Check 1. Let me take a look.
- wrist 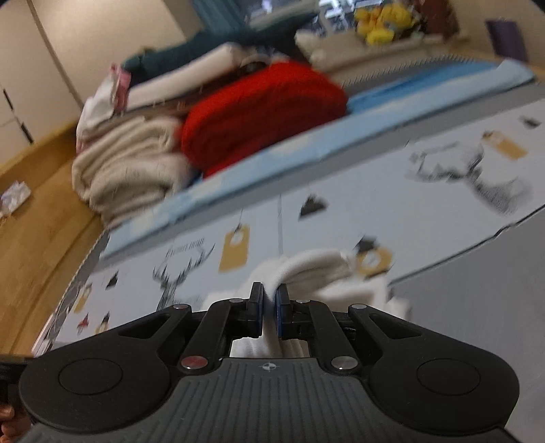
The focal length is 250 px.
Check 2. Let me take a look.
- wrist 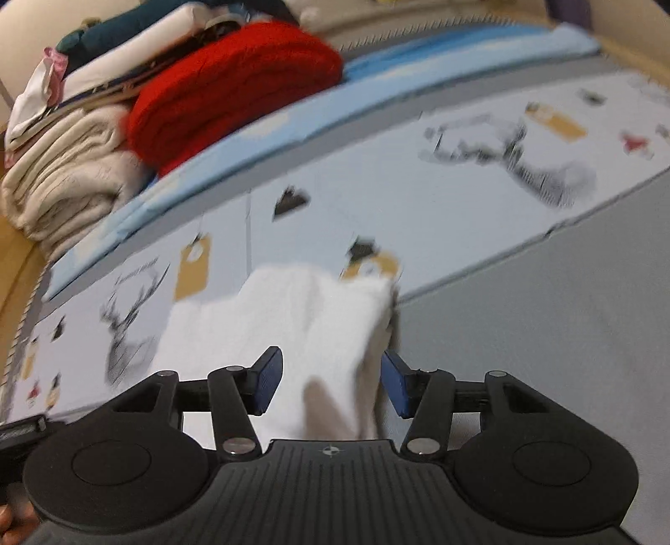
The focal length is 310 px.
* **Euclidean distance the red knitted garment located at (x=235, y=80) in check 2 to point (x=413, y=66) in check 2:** 0.41 metres
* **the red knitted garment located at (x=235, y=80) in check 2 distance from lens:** 0.59 metres
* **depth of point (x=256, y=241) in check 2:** 0.42 metres
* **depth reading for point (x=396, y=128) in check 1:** 0.57 metres
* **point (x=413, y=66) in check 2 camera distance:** 0.59 metres
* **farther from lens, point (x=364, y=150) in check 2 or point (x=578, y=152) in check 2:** point (x=364, y=150) in check 2
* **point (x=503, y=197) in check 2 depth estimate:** 0.31 metres
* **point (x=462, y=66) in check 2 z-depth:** 0.53 metres
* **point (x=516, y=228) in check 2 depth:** 0.28 metres
